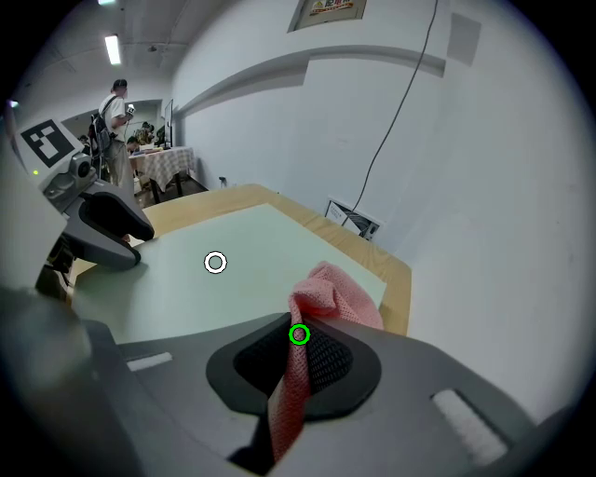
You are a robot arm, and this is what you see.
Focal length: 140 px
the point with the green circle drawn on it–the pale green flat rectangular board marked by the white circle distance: 109 millimeters.
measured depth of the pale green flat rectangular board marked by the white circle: 136 millimeters.
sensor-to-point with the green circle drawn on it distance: 89 millimeters.
